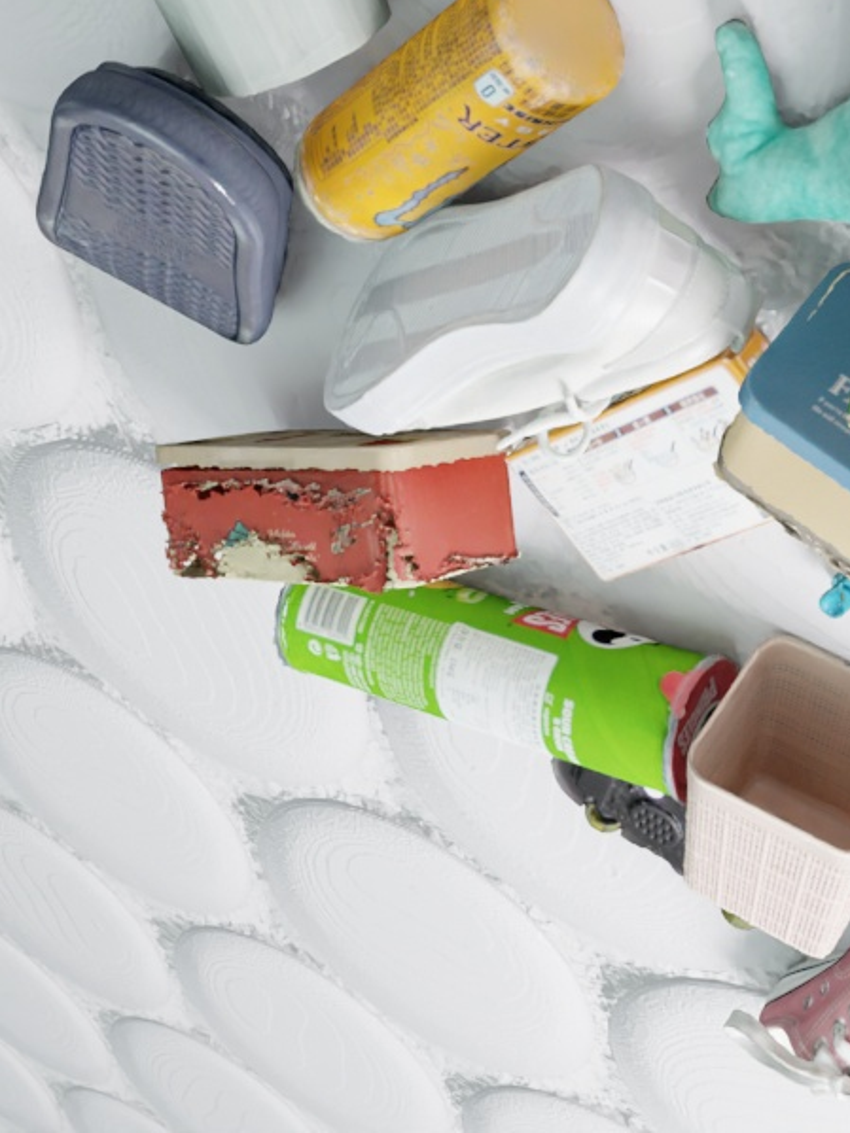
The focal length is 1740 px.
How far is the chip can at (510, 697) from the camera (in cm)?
85.4
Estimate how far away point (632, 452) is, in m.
0.72
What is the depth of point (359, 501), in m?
0.77
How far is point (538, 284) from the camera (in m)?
0.65
